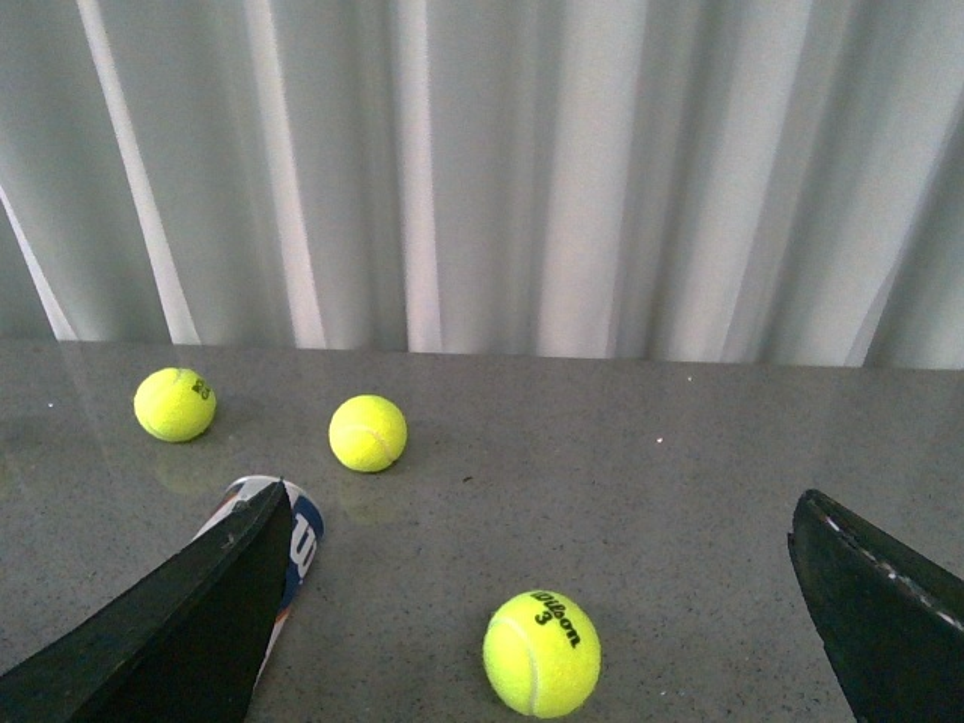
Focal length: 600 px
how far is the hand from the loose Wilson ball seen at (539, 652) at the finger tips -> 26.2 cm away.
